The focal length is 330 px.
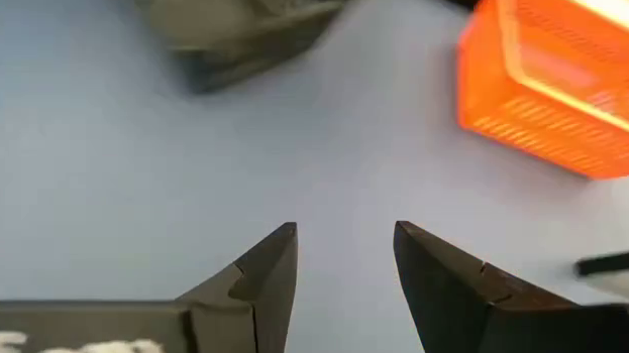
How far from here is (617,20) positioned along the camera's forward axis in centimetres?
23.6

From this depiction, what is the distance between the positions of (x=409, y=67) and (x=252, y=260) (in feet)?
0.69

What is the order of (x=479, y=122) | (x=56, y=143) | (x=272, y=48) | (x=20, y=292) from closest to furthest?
(x=20, y=292) < (x=56, y=143) < (x=272, y=48) < (x=479, y=122)

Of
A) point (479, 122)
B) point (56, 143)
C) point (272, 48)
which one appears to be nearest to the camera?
point (56, 143)

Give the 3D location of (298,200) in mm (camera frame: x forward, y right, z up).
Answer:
(170, -8, -12)

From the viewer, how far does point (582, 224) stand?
231 mm

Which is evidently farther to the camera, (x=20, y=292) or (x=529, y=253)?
(x=529, y=253)

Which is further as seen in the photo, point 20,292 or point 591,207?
point 591,207

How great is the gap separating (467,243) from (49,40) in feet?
0.82

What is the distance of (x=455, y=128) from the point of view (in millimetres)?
229

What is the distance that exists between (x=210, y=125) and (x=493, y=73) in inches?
6.96

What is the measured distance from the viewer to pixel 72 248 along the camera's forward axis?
0.13 meters

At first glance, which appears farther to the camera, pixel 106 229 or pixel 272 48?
pixel 272 48

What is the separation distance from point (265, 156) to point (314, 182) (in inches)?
1.17

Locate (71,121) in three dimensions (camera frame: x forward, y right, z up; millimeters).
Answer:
(151, -113, 26)

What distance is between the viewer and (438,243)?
0.282ft

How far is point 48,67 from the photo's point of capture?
15.7 cm

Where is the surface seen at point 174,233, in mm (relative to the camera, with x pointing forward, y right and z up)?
(145, -63, -25)

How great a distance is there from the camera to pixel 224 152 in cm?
16.8

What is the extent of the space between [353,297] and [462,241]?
3.11 inches

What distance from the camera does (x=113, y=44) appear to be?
173mm

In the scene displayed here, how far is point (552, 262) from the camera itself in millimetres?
208

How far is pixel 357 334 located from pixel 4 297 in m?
0.14
